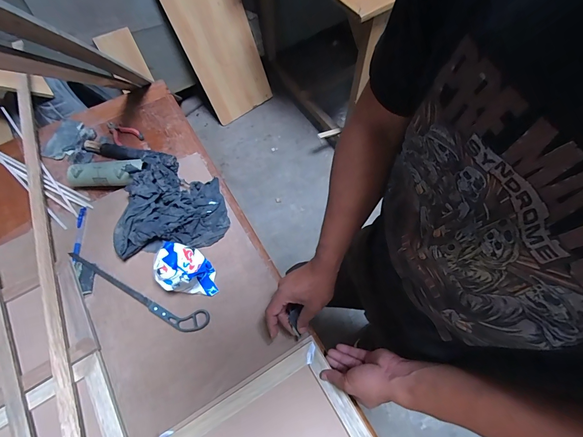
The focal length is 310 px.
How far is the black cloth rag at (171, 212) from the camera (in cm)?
67.8
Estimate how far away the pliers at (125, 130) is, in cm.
80.1
